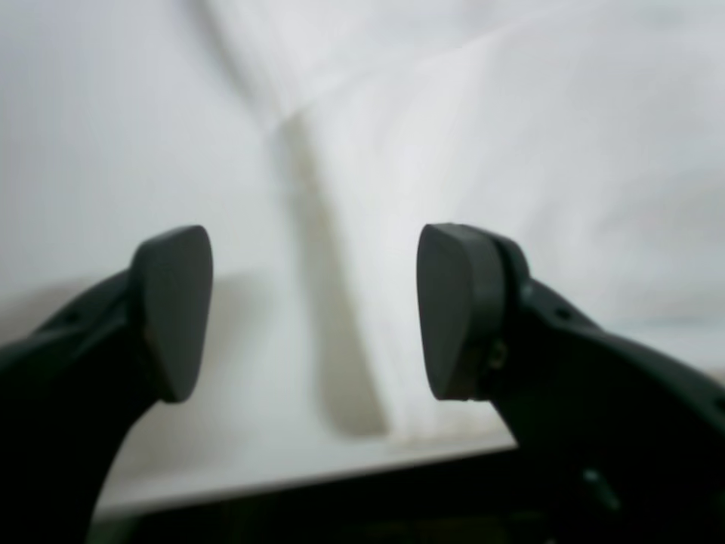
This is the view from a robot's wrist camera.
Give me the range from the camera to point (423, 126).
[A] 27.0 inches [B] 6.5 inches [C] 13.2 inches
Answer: B
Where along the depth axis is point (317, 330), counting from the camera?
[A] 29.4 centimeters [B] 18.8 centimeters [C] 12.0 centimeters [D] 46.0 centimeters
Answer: B
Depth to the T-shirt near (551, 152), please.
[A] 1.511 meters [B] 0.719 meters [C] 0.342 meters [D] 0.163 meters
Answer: D
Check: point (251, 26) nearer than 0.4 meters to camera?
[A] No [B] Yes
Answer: B
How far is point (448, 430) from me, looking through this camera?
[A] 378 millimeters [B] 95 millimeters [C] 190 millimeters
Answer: C
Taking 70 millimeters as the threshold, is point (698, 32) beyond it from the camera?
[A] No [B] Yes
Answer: B
